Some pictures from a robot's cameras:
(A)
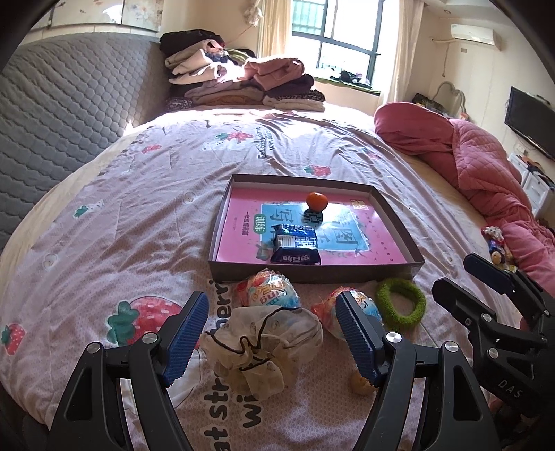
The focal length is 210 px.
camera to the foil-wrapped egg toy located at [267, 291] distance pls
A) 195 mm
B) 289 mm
A
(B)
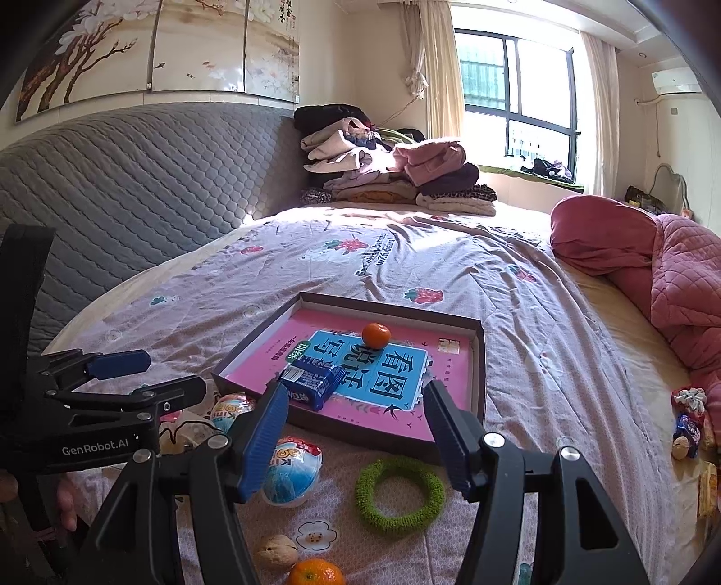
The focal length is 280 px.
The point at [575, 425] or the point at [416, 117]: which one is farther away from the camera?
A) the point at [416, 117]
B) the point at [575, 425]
A
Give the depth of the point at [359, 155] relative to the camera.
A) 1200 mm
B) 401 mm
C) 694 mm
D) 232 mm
A
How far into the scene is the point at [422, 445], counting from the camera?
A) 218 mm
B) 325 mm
A
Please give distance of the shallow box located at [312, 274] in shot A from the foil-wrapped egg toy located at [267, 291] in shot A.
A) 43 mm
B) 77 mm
B
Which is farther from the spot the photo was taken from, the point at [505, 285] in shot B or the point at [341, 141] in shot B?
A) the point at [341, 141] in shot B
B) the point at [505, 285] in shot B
A
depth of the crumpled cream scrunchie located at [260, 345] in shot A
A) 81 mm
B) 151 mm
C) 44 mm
B
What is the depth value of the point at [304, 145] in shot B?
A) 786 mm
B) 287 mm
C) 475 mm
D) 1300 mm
D
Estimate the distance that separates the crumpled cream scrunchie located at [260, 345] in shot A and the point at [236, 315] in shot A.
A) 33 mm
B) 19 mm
A
